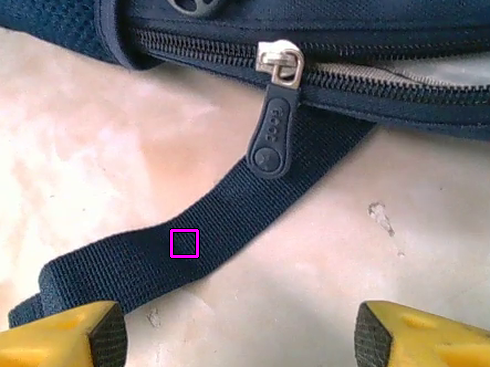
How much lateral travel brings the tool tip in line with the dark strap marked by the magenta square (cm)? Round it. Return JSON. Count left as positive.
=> {"left_cm": 2}
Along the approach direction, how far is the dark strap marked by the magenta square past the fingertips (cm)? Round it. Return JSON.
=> {"result_cm": 5}
